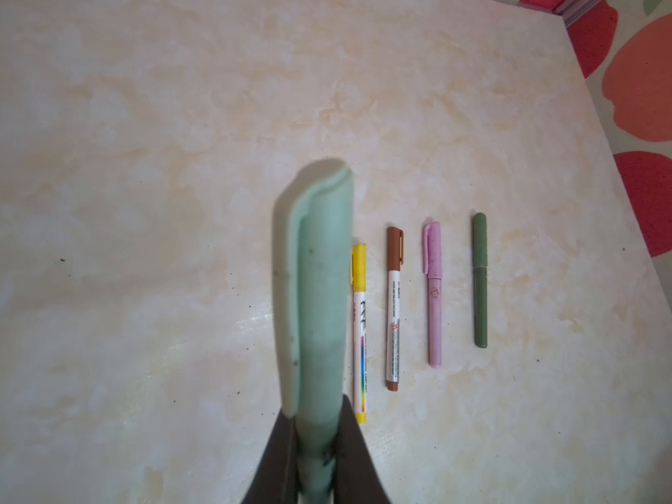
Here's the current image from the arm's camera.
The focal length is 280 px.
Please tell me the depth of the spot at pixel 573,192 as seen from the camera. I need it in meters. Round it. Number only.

0.45

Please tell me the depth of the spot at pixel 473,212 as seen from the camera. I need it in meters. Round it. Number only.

0.35

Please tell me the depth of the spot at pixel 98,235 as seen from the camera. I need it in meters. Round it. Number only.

0.19

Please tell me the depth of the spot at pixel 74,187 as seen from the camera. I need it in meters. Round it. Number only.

0.19

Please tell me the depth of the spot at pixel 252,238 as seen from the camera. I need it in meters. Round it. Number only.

0.23

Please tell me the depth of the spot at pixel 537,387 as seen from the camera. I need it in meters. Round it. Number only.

0.34

